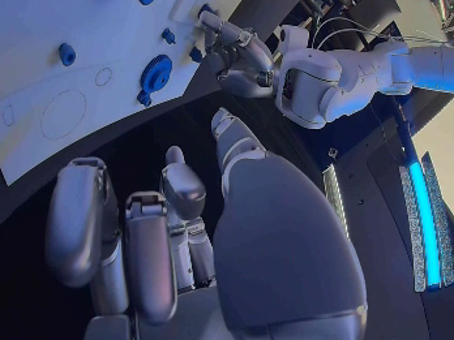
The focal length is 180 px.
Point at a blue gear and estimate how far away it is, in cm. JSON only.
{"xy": [157, 73], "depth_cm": 25.0}
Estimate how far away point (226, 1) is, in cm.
24.9
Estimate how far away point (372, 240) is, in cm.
126.8
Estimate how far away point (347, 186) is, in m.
1.969
